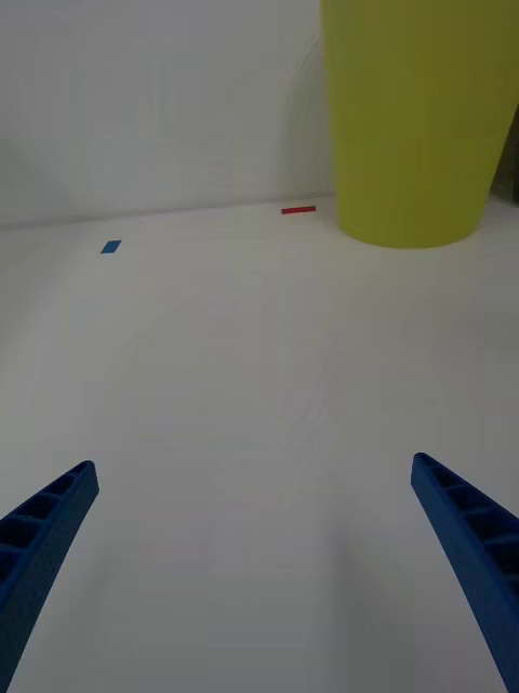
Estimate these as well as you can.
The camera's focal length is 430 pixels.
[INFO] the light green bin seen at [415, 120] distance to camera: 36.3 centimetres
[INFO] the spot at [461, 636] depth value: 15.8 centimetres
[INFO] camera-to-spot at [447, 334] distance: 31.9 centimetres
